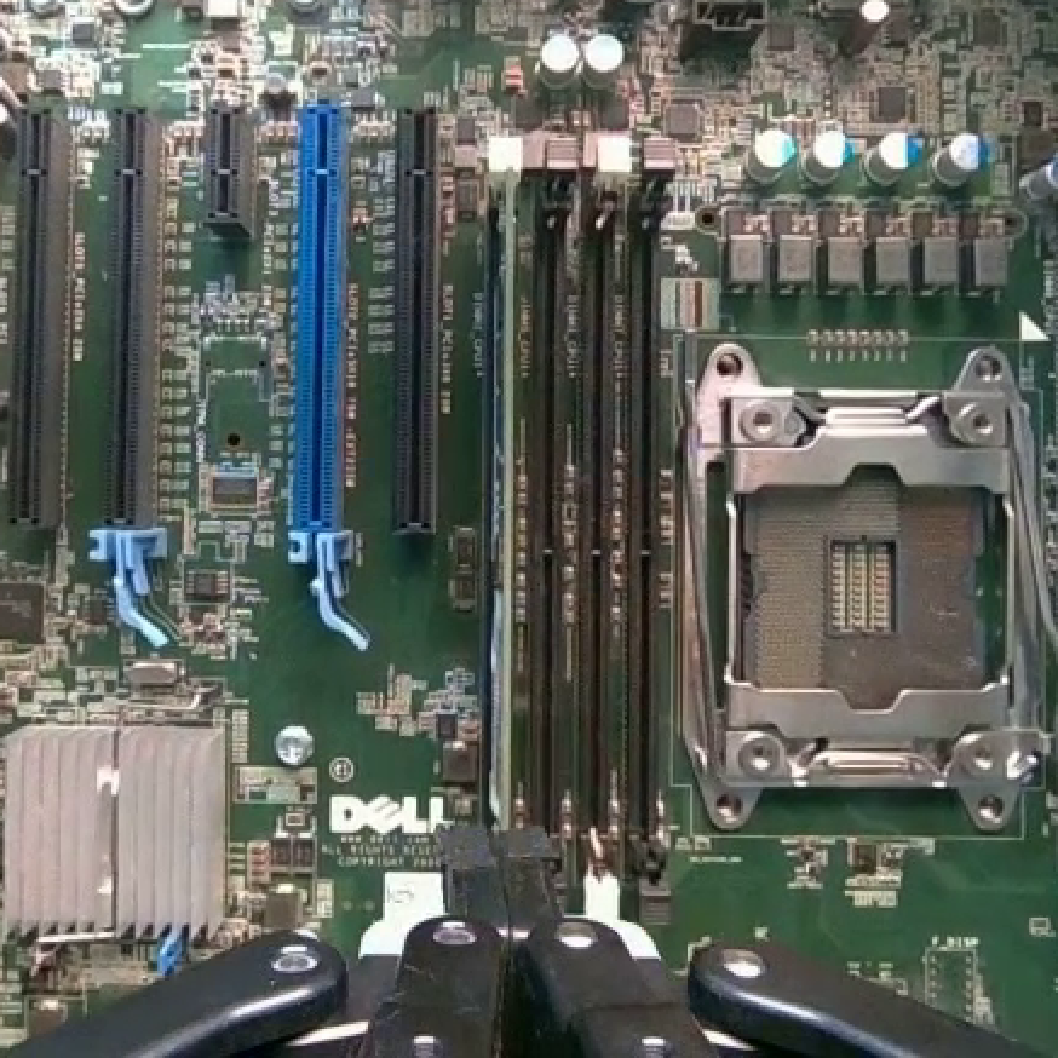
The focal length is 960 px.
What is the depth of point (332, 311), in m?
0.199
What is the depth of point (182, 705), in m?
0.203
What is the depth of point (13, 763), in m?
0.196
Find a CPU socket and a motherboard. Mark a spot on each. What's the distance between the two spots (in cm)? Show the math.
CPU socket: pixel (858, 640), depth ~ 20.3 cm
Motherboard: pixel (497, 381), depth ~ 19.1 cm
Offset across the image ~ 9.4 cm
Depth offset = 20.3 - 19.1 = 1.2 cm
Total distance = sqrt(offset across the image**2 + depth offset**2) = sqrt(9.4**2 + 1.2**2) = 9.5 cm
